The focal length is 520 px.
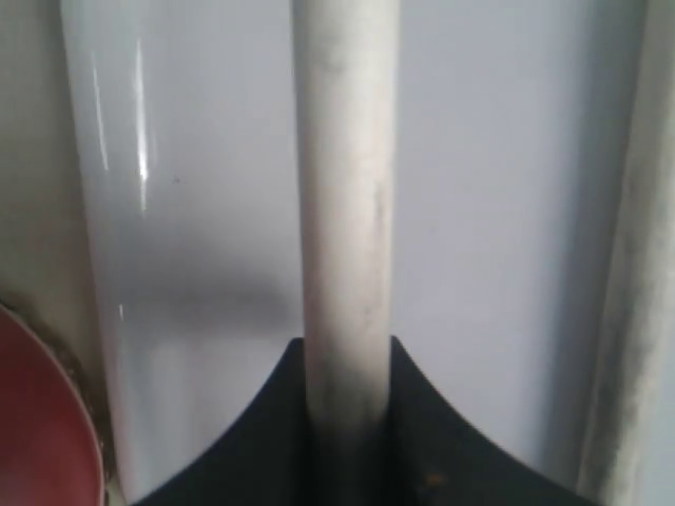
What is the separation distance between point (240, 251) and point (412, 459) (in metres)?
0.089

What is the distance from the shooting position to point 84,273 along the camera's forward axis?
0.508ft

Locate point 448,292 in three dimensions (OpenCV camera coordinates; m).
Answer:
(0.031, 0.016, 0.145)

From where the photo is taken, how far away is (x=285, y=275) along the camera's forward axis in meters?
0.148

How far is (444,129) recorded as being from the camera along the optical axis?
13.2 cm

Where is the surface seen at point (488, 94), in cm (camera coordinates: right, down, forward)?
(3.8, -3.5, 12.9)

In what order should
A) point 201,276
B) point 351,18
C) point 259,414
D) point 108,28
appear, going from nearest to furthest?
point 351,18
point 259,414
point 108,28
point 201,276

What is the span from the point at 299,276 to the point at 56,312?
0.075 metres

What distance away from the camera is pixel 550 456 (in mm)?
158

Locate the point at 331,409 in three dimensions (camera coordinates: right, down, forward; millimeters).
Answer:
(-1, 27, 80)

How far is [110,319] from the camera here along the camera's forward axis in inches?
6.02

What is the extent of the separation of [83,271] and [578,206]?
0.457 feet

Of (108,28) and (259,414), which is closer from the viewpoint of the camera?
(259,414)

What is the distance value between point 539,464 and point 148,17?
0.167 m

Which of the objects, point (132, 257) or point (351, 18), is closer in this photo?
point (351, 18)

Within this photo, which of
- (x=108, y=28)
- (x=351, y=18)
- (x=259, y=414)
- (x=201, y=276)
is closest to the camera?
(x=351, y=18)

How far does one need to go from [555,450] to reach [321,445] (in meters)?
0.105

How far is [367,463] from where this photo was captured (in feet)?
0.272

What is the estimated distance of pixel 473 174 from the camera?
13.5 cm

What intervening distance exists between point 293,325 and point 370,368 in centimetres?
7.6

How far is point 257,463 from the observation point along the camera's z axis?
0.071 metres

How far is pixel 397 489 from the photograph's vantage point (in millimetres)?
78
